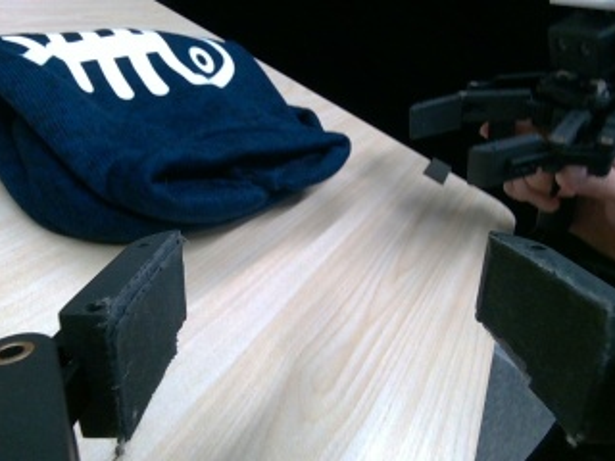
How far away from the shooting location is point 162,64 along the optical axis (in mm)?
254

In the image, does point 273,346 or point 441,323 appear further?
point 441,323

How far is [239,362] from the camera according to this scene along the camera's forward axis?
0.566 ft

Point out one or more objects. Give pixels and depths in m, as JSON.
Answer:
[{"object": "navy beanie", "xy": [127, 135], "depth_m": 0.196}]

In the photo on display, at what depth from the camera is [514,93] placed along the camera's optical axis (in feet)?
0.966

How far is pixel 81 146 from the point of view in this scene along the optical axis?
6.91 inches

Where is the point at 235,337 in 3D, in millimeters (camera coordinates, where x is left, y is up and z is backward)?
(32, -47, -181)

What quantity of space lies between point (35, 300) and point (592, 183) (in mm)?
320

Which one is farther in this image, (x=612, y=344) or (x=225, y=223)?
(x=225, y=223)

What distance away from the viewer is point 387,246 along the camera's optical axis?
0.911ft

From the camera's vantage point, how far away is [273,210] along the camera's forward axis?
261 millimetres

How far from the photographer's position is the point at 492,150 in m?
0.228

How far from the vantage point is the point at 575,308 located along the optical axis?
0.072 m

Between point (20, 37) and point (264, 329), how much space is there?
199mm

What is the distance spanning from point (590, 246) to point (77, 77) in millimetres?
368

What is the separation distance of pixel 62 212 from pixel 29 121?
1.55 inches

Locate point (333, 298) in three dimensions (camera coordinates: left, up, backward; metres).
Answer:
(-0.013, -0.036, -0.221)

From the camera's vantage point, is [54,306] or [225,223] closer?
[54,306]
